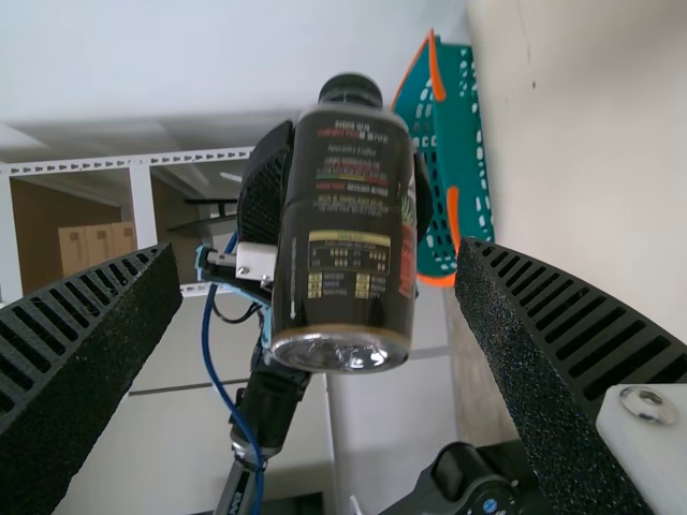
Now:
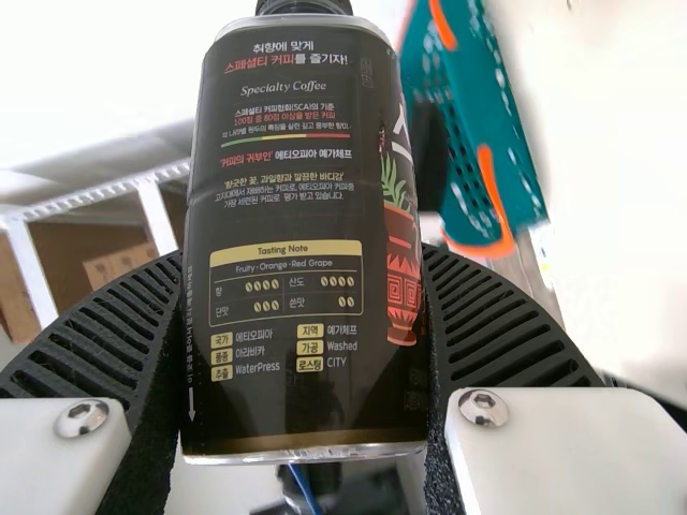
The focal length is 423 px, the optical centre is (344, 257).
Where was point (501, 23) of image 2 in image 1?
[484, 89]
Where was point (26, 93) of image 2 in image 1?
[49, 57]
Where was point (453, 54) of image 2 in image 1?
[441, 108]
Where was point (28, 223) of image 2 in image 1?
[11, 179]
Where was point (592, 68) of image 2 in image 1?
[544, 140]
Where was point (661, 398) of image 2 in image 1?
hidden
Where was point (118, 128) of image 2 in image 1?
[125, 108]
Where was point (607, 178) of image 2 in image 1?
[544, 230]
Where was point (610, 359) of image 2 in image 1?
hidden
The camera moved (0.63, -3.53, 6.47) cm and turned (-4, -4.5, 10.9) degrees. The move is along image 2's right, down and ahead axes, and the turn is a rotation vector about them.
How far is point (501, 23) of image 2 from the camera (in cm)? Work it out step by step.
Same point in image 1: (484, 89)
Lens distortion: small
Corrected for the turn = (484, 89) rotated by (4, 4.5, -10.9) degrees = (487, 20)
Parallax in x = 487 - 501 = -14 px
Pixels from centre = 487 - 344 = 143 px
Depth = (focal length × move right - pixels from centre × move ahead) / parallax = (423 × 0.63 - 143 × 6.47) / (-14) = (266.49 - 925.21) / (-14) = -658.72 / (-14) = 47.1 cm
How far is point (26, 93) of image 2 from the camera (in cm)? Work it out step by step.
Same point in image 1: (49, 57)
Lens distortion: small
Corrected for the turn = (49, 57) rotated by (4, 4.5, -10.9) degrees = (54, 88)
Parallax in x = 54 - 26 = 28 px
Pixels from centre = 54 - 344 = -290 px
Depth = (focal length × move right - pixels from centre × move ahead) / parallax = (423 × 0.63 - (-290) × 6.47) / 28 = (266.49 - (-1876.3)) / 28 = 2142.79 / 28 = 76.5 cm
